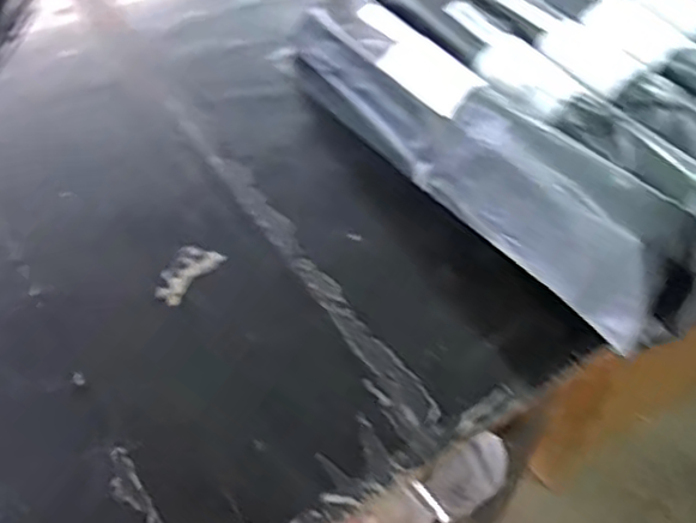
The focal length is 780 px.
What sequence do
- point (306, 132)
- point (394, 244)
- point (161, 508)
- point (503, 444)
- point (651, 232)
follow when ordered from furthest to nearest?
point (503, 444) > point (306, 132) > point (394, 244) > point (651, 232) > point (161, 508)

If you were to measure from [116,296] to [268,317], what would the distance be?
0.438ft

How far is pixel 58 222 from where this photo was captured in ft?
2.421

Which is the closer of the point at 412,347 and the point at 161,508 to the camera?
the point at 161,508

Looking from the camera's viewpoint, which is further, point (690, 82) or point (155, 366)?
point (690, 82)

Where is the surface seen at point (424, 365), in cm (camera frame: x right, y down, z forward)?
(6.5, 8.7, 65.8)

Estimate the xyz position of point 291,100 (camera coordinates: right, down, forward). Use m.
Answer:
(-0.061, -0.176, 0.854)

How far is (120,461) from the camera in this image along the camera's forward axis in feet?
1.937

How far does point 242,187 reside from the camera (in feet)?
2.516

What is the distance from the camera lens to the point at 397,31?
0.777 meters

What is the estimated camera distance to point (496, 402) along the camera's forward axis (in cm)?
63.6

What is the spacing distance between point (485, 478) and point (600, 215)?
61.6 cm

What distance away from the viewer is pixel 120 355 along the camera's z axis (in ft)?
2.139

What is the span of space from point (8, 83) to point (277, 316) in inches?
16.80

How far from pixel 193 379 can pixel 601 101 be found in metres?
0.468

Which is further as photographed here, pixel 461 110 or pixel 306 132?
pixel 306 132

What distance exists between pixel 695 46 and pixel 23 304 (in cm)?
71.6

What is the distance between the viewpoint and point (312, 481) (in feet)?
2.036

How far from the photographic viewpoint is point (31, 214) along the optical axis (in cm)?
74.4

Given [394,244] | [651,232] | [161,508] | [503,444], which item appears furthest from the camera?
[503,444]

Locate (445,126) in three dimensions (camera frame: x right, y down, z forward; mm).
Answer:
(95, -132, 762)

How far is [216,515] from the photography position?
1.857ft

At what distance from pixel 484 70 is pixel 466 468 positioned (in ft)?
2.044
